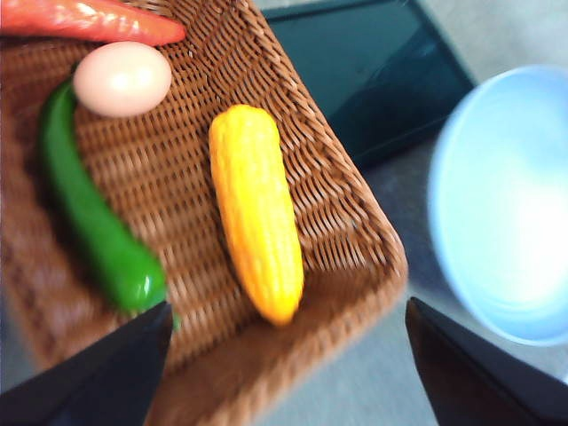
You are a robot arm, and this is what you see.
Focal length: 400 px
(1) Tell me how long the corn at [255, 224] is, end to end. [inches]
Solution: 5.5
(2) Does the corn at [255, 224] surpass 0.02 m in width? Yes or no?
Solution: Yes.
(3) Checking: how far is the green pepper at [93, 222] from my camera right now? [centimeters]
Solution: 21.3
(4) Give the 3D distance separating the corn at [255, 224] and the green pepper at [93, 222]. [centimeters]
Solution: 8.6
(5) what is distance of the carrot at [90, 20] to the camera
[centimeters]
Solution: 25.2
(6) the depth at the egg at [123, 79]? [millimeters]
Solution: 248
